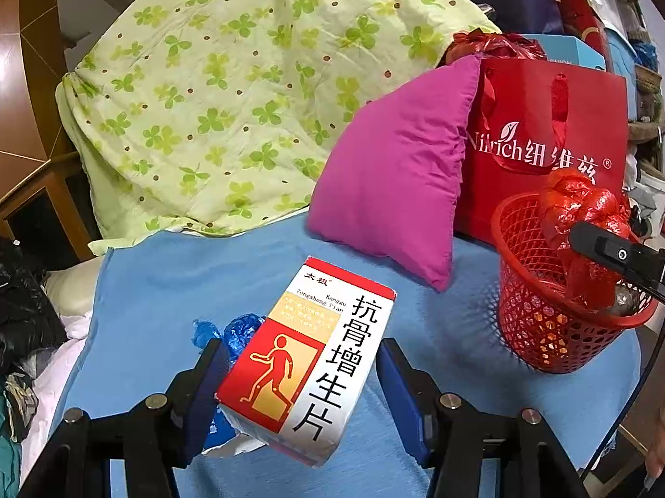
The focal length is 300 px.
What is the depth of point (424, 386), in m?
0.082
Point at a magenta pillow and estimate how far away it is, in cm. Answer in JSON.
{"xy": [397, 183], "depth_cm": 42.0}
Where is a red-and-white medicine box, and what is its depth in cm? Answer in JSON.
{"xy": [308, 361], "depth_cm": 10.5}
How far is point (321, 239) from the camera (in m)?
0.626
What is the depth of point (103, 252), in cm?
80.0
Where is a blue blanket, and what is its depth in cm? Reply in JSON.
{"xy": [185, 275], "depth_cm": 63.7}
